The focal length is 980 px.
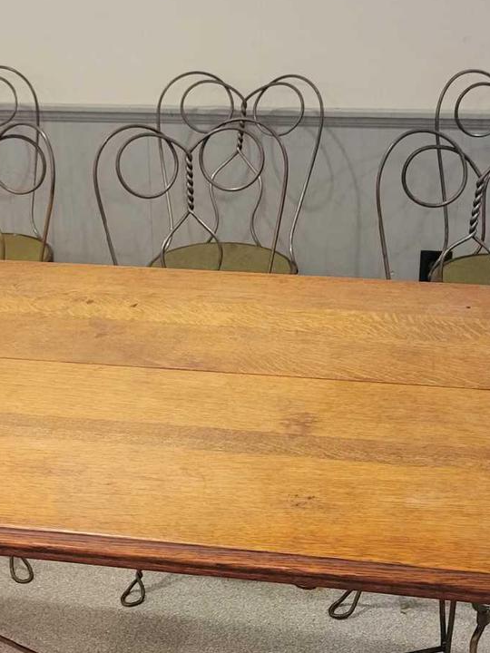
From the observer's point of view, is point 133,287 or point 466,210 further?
point 466,210

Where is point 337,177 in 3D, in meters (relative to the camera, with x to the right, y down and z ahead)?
(0.27, -0.44, 2.94)

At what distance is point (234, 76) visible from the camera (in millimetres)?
2885

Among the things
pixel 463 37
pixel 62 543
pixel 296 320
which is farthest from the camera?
pixel 463 37

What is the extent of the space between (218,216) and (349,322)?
1.29 m

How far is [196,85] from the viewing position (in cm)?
287

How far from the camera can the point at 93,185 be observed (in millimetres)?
3044

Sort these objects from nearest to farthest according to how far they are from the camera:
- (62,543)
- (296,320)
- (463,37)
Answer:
(62,543), (296,320), (463,37)

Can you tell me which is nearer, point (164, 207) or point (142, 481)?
point (142, 481)

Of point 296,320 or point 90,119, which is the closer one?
point 296,320

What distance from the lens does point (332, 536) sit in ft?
3.94

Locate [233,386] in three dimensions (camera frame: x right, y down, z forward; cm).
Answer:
(-2, 10, 156)

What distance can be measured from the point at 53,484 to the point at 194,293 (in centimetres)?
71

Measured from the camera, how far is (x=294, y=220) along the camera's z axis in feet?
9.87

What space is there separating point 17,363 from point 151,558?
0.58 m

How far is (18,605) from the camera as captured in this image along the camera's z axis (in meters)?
2.21

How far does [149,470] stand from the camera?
1.33 meters

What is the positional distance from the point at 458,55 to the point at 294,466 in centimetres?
180

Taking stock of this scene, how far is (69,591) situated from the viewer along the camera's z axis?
2.27m

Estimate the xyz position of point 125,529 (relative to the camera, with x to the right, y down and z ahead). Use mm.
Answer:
(-148, 252, 1204)

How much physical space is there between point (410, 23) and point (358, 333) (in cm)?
135

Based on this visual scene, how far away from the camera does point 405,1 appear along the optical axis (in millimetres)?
2752

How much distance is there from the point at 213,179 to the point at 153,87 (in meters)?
0.32
